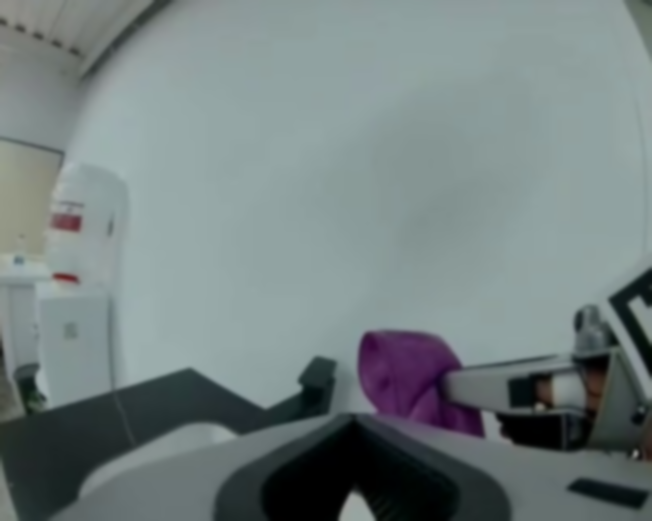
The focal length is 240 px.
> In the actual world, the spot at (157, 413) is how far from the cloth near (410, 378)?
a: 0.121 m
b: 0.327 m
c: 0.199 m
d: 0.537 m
d
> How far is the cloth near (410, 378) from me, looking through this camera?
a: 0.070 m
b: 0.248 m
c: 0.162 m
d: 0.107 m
c
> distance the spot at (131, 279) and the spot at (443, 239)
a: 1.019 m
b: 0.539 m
a
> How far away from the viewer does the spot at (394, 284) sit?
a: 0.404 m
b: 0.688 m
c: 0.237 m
a
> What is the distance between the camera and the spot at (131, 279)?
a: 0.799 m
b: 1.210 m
a
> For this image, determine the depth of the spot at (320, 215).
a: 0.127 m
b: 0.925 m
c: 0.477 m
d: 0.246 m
c
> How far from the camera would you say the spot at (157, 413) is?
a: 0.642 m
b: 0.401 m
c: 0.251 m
b
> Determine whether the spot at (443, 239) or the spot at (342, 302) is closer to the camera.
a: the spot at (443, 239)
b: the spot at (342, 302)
a
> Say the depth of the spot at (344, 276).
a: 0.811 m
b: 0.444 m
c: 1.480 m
b
